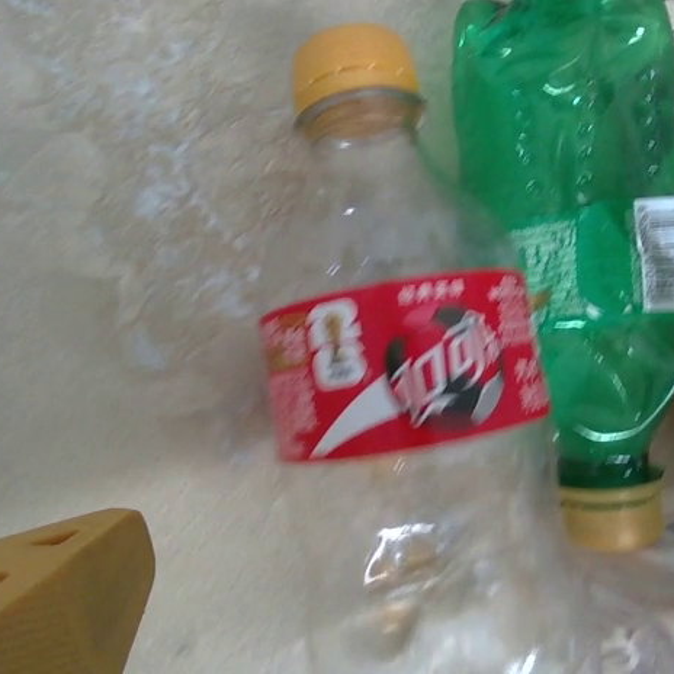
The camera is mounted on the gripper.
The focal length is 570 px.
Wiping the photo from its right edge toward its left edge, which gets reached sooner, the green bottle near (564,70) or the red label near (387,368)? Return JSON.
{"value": "the green bottle"}
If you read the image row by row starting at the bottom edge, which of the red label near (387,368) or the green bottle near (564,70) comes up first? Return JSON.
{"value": "the red label"}
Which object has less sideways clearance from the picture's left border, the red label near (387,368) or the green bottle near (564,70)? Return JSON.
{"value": "the red label"}
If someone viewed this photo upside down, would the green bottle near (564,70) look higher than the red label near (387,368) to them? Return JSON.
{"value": "no"}
